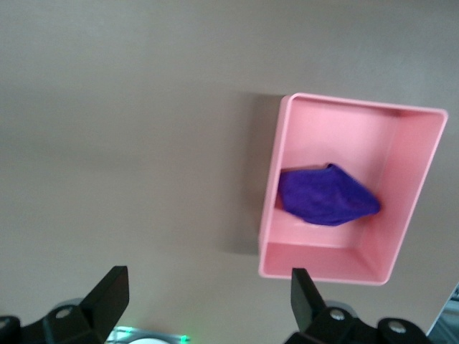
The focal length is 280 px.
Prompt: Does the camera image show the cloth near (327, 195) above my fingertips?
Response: Yes.

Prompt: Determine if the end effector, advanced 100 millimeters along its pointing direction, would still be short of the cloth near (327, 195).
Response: yes

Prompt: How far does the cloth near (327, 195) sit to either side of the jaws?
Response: 7.7 inches right to line up with the cloth near (327, 195).

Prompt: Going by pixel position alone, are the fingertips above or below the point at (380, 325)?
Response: The fingertips appear above the point at (380, 325) in the picture.

